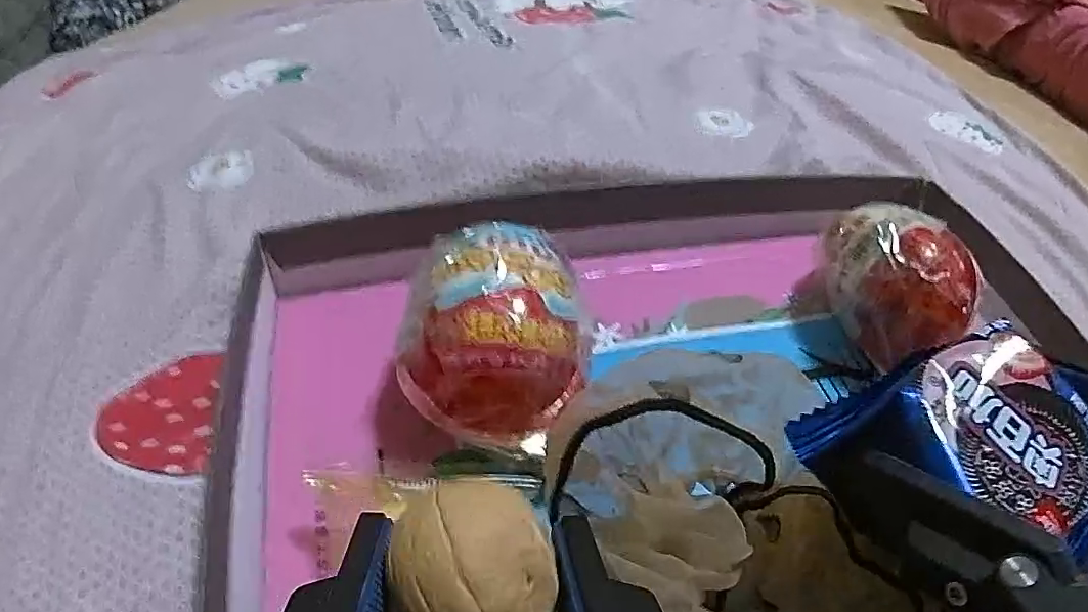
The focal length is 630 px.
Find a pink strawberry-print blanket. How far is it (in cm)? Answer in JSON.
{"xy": [30, 334], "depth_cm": 22.2}
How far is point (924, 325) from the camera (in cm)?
17.0
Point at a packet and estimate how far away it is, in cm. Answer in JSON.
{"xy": [1002, 431], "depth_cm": 9.6}
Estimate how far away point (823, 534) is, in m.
0.121
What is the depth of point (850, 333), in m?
0.200
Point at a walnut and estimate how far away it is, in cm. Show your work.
Location: (472, 576)
Edge pixels: (387, 573), (556, 573)
Size in the image = 556 - 387 = 169 px
Real size ~ 2.9 cm
Distance from the camera = focal length * real size / size in the image = 630 * 2.9 / 169 = 10.8 cm
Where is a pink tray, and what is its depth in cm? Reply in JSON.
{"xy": [327, 375], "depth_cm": 20.4}
